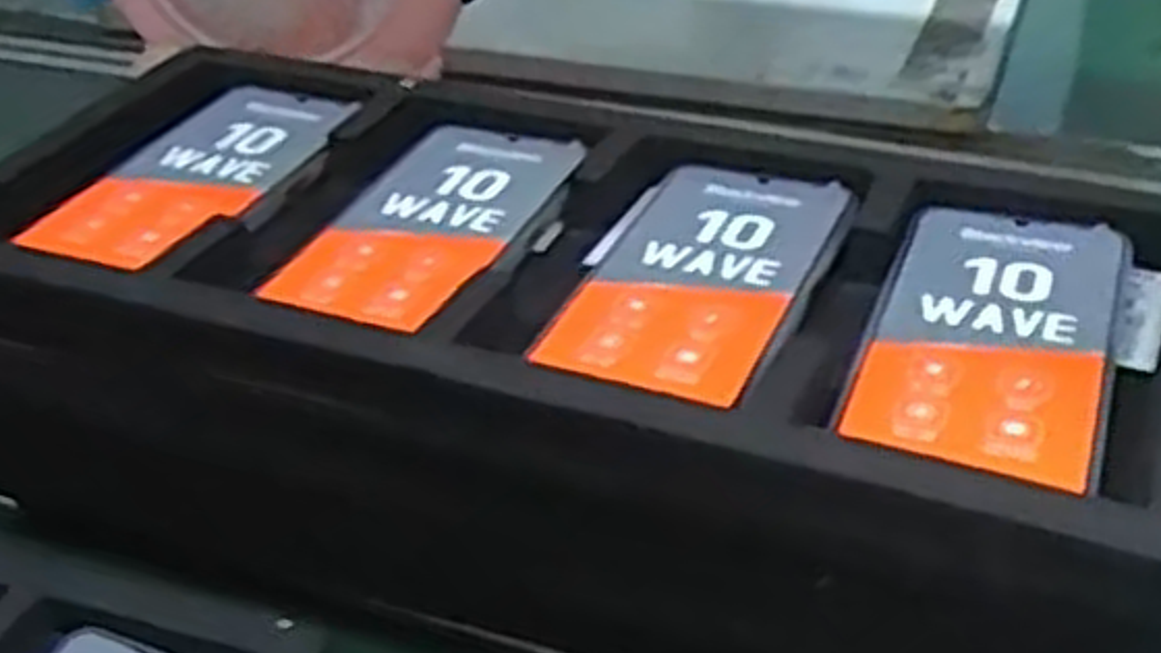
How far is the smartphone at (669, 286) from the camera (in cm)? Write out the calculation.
Edge pixels: (527, 357), (848, 190)
True size across the view ≈ 13.5 cm
Size in the image = √((848 − 527)² + (357 − 190)²) = 362 px
Focal length ≈ 1410 px
Distance from the camera = focal length × true size ÷ size in the image = 1410 × 13.5 ÷ 362 = 52.6 cm
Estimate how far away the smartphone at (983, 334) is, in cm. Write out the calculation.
Edge pixels: (1017, 217), (955, 465)
True size across the view ≈ 8.8 cm
Size in the image = √((1017 − 955)² + (465 − 217)²) = 256 px
Distance from the camera = focal length × true size ÷ size in the image = 1410 × 8.8 ÷ 256 = 48.5 cm
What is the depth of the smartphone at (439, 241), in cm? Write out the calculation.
Edge pixels: (256, 293), (584, 148)
True size across the view ≈ 14.6 cm
Size in the image = √((584 − 256)² + (293 − 148)²) = 359 px
Distance from the camera = focal length × true size ÷ size in the image = 1410 × 14.6 ÷ 359 = 57.3 cm
